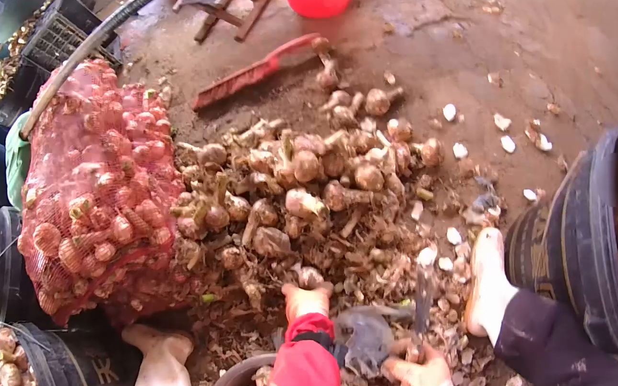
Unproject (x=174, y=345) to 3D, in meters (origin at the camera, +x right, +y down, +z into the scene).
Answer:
(-0.324, 0.362, 0.594)

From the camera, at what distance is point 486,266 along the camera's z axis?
52.8 centimetres

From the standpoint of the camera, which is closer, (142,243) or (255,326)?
(142,243)

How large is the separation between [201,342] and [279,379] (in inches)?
16.65

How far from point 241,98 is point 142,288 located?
0.590 m

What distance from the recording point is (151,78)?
1.020 meters

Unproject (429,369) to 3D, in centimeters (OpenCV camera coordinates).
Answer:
(16.8, 23.3, 32.6)

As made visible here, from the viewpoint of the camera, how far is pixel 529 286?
424mm

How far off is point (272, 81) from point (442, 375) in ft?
2.713

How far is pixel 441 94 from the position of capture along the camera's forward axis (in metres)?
0.734

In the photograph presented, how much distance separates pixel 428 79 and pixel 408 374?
73.9 centimetres

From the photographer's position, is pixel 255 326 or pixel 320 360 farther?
pixel 255 326

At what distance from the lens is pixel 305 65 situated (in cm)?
83.1

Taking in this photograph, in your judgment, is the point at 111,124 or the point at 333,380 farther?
the point at 111,124

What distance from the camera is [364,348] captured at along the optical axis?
1.742 feet

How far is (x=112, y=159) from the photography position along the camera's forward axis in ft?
1.674

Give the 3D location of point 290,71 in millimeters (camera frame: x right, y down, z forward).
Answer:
(-52, -364, 832)

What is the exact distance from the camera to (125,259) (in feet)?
1.596

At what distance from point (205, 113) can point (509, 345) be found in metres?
0.960

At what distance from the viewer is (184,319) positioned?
675mm

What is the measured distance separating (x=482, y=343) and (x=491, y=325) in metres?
0.153
